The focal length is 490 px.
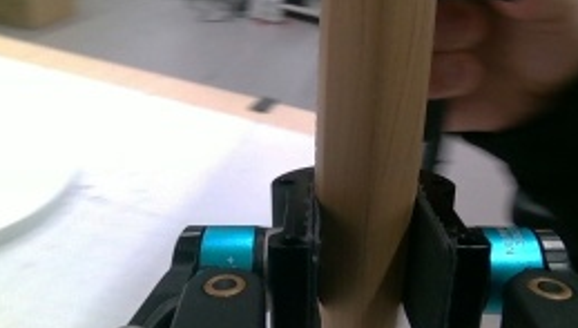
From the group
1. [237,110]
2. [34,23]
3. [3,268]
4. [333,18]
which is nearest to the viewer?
[333,18]

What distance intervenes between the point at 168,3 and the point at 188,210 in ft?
10.691

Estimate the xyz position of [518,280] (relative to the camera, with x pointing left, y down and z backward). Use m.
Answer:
(-0.035, 0.018, -0.071)

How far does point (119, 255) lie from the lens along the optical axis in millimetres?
326

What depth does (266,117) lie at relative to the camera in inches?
22.44

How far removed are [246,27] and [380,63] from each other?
128.31 inches

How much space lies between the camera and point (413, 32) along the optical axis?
0.079 meters

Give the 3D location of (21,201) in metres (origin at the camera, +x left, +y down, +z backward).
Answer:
(0.184, 0.026, -0.341)

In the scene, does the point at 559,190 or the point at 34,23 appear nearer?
the point at 559,190

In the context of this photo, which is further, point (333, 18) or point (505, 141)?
point (505, 141)

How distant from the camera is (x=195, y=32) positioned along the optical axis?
292.3 centimetres

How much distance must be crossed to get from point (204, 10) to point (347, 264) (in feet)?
11.455

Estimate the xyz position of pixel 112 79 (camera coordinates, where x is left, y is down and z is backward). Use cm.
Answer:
(20.6, -9.9, -58.3)

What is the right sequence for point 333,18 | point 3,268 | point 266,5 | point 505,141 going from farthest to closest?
point 266,5
point 3,268
point 505,141
point 333,18

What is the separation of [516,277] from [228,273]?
0.044 metres

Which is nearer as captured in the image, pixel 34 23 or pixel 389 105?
pixel 389 105

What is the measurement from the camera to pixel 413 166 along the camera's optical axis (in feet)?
0.286

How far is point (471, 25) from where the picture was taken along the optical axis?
0.156 m

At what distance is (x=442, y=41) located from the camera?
0.161 metres

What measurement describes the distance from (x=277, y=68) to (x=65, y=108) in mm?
2213

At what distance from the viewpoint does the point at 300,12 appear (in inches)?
141.31

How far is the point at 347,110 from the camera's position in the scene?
0.083 meters
